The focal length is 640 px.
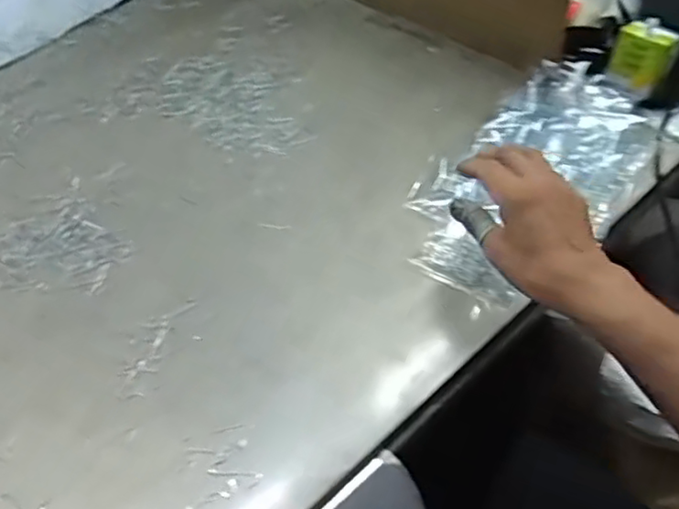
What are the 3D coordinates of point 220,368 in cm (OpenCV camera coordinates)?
(-9.1, 8.6, 48.3)

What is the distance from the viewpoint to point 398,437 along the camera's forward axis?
0.455m

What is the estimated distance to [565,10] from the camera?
793 mm

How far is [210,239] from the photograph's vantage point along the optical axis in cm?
57.4

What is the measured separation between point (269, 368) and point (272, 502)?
0.101 metres

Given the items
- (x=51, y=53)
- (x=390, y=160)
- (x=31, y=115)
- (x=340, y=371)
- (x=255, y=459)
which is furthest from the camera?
(x=51, y=53)

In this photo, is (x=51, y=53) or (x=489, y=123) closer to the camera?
(x=489, y=123)

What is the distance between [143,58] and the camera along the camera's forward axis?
79.6 centimetres

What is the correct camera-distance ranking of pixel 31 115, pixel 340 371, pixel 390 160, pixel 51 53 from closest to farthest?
pixel 340 371 → pixel 390 160 → pixel 31 115 → pixel 51 53

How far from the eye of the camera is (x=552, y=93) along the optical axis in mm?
695

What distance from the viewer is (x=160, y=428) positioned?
17.79 inches

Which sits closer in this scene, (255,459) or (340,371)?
(255,459)

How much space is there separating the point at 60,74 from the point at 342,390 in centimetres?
54.2

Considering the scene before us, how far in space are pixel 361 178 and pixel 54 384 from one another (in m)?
0.325

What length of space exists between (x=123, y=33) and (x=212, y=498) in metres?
0.647

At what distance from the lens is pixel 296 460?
0.441 meters

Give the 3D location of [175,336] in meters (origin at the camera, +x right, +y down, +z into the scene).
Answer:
(-0.130, 0.065, 0.504)

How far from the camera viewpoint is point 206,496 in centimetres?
42.1

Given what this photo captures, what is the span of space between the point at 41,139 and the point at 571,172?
54.4 centimetres

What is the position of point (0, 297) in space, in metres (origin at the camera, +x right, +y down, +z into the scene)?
(-0.286, 0.036, 0.537)

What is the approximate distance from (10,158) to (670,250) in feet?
2.466

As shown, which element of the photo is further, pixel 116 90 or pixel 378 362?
pixel 116 90

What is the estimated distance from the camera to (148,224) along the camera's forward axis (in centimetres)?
58.8
